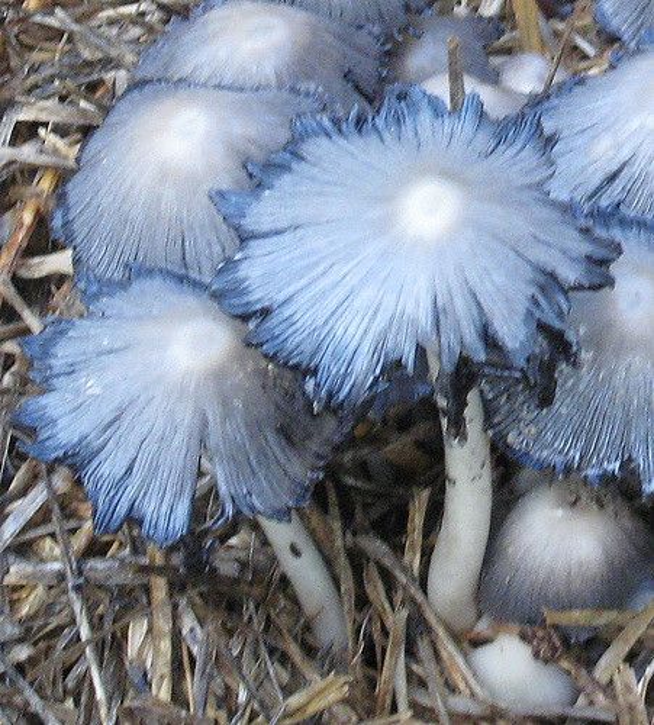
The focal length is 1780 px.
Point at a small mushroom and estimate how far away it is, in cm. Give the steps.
Pixel: (408, 271)
Edge pixels: (369, 119), (473, 619)
Span in the image = sqrt((473 - 369)^2 + (619 - 119)^2) = 511 px
Real span ≈ 6.0 cm
Depth = focal length * real span / span in the image = 1780 * 6.0 / 511 = 20.9 cm
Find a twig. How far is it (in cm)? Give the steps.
Pixel: (427, 614)
Edge pixels: (370, 535), (482, 699)
Span in the image = sqrt((482 - 370)^2 + (699 - 535)^2) = 199 px
Real span ≈ 2.9 cm
Depth = focal length * real span / span in the image = 1780 * 2.9 / 199 = 25.9 cm
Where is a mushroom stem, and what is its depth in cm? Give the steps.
Pixel: (463, 521)
Edge pixels: (451, 628), (474, 387)
Span in the image = sqrt((474 - 451)^2 + (628 - 387)^2) = 242 px
Real span ≈ 3.4 cm
Depth = focal length * real span / span in the image = 1780 * 3.4 / 242 = 25.0 cm
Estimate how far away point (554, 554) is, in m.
0.248
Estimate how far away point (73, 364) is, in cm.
23.4
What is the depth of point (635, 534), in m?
0.252
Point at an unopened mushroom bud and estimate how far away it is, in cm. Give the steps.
Pixel: (519, 676)
Edge pixels: (472, 651), (573, 701)
Span in the image = sqrt((573 - 472)^2 + (701 - 651)^2) = 113 px
Real span ≈ 1.6 cm
Depth = focal length * real span / span in the image = 1780 * 1.6 / 113 = 25.2 cm
